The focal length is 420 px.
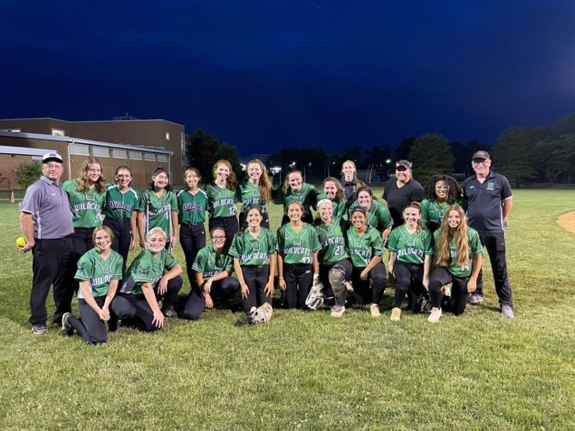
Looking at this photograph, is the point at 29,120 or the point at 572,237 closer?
the point at 572,237

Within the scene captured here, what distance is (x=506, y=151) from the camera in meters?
65.4

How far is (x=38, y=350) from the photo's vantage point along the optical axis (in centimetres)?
380

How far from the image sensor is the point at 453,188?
17.1 feet

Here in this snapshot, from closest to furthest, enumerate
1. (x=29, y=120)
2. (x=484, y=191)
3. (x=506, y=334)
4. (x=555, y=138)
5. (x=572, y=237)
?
(x=506, y=334) → (x=484, y=191) → (x=572, y=237) → (x=29, y=120) → (x=555, y=138)

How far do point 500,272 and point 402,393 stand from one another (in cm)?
256

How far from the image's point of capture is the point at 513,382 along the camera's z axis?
10.2ft

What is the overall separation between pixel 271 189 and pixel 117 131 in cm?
5951

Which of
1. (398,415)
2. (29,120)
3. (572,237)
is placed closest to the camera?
(398,415)

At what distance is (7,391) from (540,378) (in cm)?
395

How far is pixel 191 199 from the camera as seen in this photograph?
5.38m

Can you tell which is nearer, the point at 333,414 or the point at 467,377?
the point at 333,414

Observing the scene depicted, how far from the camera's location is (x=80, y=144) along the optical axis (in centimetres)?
3841

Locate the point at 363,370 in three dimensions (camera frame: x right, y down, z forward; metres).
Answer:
(0.61, 1.23, 3.35)

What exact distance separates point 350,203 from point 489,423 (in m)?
3.46

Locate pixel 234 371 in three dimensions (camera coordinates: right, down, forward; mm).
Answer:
(-418, 1240, 3336)

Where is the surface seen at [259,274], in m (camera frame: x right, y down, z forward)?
(-0.32, 0.69, 4.86)

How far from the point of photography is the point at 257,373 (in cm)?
330

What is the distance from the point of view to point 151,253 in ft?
14.9

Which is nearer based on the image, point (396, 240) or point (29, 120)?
point (396, 240)

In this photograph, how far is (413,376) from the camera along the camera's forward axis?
3227mm

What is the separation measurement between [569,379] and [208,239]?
8387 mm

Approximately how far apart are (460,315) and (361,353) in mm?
1643
